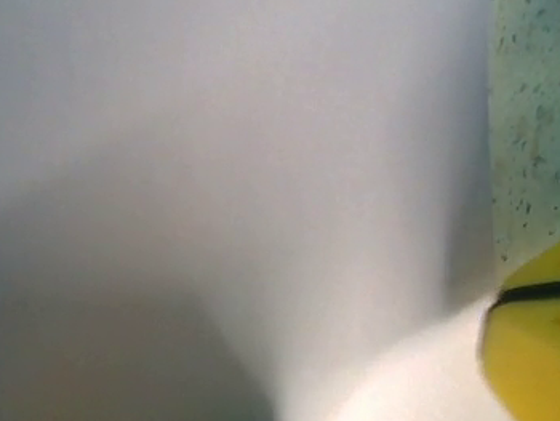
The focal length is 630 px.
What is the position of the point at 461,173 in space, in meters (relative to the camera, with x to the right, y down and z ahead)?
(0.030, -0.006, 0.104)

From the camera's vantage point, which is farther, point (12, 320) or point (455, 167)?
point (455, 167)

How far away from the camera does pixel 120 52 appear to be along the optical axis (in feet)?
0.203

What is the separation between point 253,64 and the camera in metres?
0.073

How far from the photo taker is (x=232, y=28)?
2.74 inches

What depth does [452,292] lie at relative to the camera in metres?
0.112

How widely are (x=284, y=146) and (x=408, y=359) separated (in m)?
0.050

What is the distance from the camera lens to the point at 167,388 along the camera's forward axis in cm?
7.6

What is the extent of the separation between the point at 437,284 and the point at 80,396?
0.210 ft

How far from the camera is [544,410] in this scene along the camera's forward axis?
0.092 metres

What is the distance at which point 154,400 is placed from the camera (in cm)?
7.5

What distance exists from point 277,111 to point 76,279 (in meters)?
0.031

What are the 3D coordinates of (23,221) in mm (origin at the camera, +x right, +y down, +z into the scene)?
(-25, 1, 60)

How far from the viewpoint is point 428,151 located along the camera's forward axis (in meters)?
0.097

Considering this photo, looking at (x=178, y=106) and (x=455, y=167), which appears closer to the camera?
(x=178, y=106)

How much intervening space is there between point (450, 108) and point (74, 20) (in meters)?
0.060

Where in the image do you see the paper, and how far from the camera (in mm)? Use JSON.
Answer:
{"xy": [162, 100], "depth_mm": 66}
